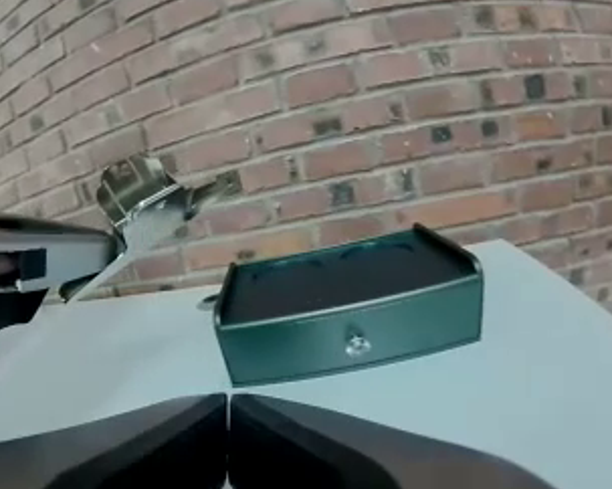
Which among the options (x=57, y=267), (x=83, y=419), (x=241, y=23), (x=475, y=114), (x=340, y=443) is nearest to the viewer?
(x=340, y=443)

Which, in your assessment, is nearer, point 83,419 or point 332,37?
point 83,419

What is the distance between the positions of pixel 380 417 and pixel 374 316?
82 millimetres

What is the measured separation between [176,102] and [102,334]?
0.411 meters

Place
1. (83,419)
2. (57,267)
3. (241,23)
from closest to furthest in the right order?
(57,267) → (83,419) → (241,23)

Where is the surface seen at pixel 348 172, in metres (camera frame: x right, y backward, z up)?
(0.070, -0.490, 0.114)

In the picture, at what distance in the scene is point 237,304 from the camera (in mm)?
291

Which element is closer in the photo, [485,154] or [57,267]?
[57,267]

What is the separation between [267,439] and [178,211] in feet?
0.573

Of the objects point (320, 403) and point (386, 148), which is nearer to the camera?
point (320, 403)

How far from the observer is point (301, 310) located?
0.863ft

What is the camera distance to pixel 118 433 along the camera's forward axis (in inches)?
2.47

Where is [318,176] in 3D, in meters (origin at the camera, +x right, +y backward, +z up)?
(0.021, -0.492, 0.109)

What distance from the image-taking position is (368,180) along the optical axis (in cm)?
49.4

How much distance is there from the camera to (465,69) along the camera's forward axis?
0.438 meters

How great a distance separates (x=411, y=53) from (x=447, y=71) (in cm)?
6.4

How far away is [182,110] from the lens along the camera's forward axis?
45.2 cm

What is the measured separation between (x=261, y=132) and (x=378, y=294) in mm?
326

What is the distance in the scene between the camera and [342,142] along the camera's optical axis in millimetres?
475

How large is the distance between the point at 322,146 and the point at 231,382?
0.366 meters

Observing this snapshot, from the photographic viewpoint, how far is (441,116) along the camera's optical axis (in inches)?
18.19

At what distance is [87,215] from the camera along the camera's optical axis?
1.665 feet

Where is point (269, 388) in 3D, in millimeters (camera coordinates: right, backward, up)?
(-30, -269, -135)
